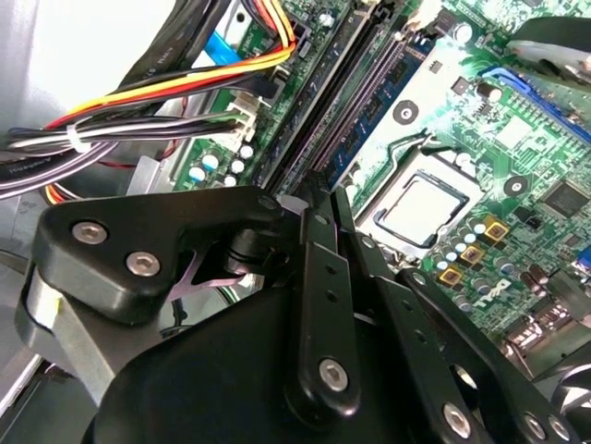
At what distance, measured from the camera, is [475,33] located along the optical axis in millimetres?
154

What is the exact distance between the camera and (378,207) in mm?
193

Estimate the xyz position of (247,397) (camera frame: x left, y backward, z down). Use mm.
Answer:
(8, -62, 30)

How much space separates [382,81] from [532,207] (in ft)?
0.371

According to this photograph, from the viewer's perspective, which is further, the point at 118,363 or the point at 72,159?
the point at 72,159

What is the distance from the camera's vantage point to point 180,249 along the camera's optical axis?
9.2cm

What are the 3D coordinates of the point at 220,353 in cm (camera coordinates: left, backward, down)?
(1.4, -6.7, 2.5)

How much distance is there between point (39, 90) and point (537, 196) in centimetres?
26.7

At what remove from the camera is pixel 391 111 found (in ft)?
0.560

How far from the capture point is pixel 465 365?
102 mm

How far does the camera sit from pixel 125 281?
0.069 m

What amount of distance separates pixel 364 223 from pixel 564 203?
0.355ft

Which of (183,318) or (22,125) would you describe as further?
(183,318)

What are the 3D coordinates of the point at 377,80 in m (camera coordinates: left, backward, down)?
(-0.037, -0.161, -0.061)

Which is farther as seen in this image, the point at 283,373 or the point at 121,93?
the point at 121,93

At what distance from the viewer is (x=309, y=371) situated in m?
0.064

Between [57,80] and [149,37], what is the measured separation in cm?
5.4

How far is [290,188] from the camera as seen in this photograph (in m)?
0.188

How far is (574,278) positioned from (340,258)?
0.192m

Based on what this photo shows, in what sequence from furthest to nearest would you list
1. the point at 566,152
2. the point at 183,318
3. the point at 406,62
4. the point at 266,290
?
1. the point at 183,318
2. the point at 566,152
3. the point at 406,62
4. the point at 266,290

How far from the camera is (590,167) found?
18.6 centimetres

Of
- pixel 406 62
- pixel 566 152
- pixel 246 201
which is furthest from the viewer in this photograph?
pixel 566 152

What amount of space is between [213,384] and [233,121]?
109 millimetres
